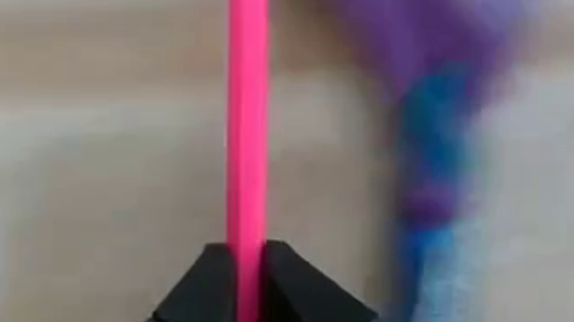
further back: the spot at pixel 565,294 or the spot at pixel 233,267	The spot at pixel 565,294
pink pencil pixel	245,97
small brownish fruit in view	False
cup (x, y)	Not in view
